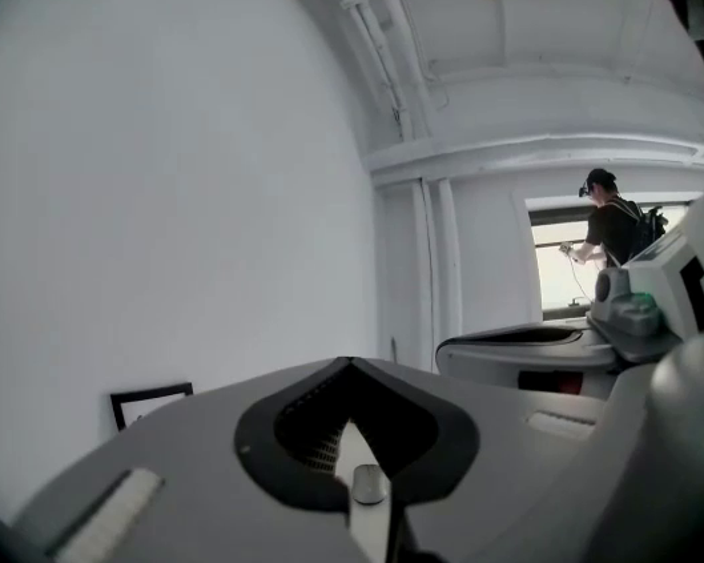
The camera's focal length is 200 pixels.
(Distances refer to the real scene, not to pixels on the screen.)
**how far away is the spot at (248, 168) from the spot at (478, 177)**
1.687 metres

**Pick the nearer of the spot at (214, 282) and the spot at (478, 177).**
the spot at (214, 282)

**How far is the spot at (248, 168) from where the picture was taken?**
0.442 metres

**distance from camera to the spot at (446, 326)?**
1.285 metres

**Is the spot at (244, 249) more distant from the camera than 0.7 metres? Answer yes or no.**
no

